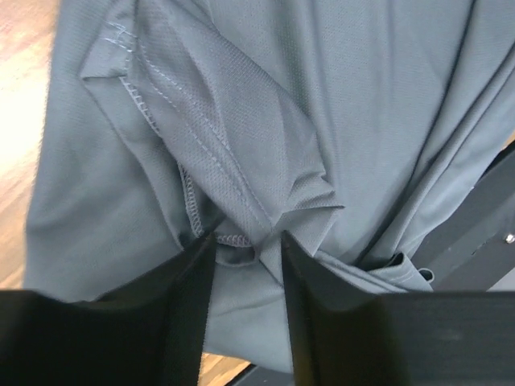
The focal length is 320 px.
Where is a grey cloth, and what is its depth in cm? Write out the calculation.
Position in the image: (340, 124)
Edge pixels: (35, 185), (473, 185)
Size in the image = 473 - 35 = 438 px
Actual size ≈ 26.5 cm
Depth = focal length * actual size / size in the image = 320 * 26.5 / 438 = 19.4 cm
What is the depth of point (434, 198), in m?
0.210
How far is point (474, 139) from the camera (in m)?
0.205
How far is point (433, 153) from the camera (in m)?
0.210
